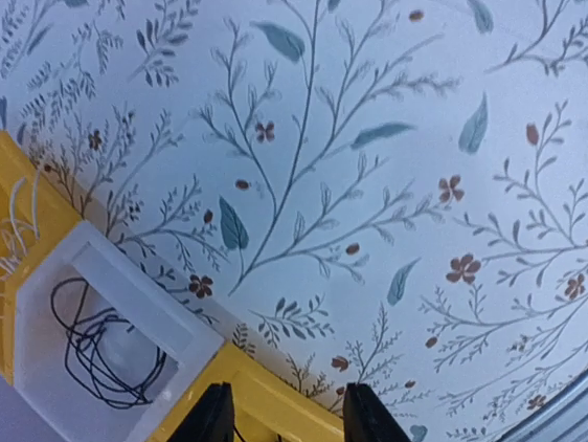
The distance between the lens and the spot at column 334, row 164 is 18 cm.
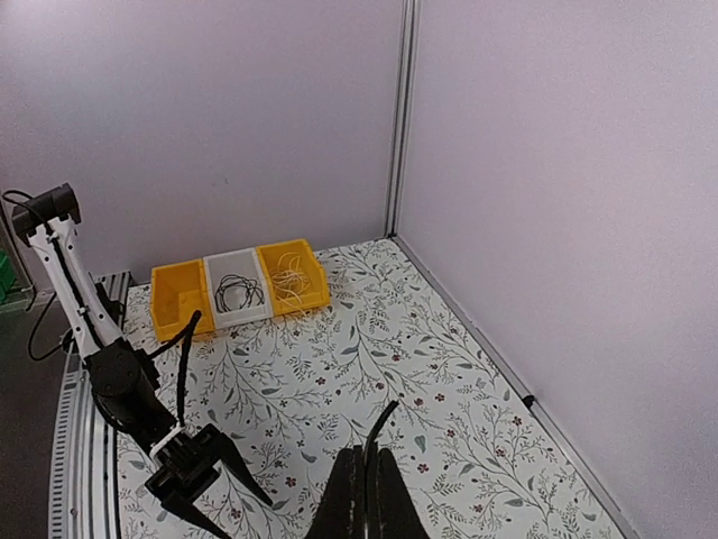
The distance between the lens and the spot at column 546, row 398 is 61 cm.
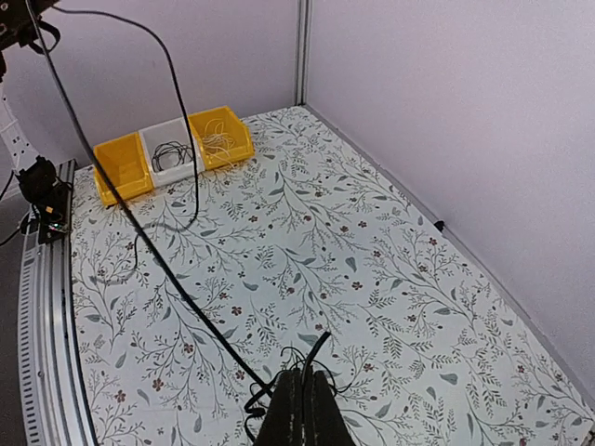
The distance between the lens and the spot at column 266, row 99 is 95 cm.
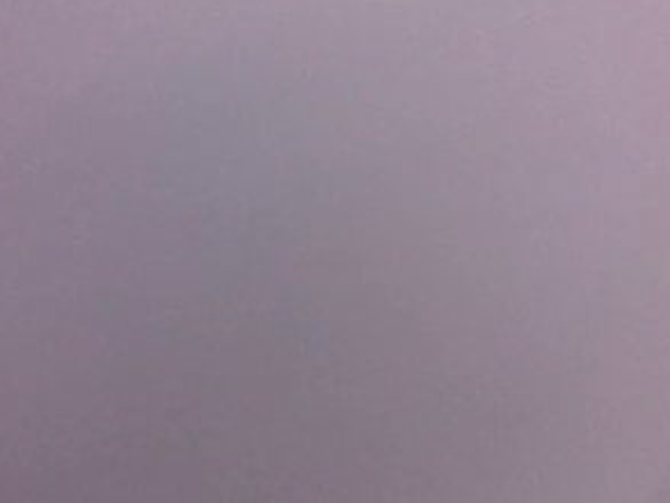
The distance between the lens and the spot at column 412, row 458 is 58 cm.
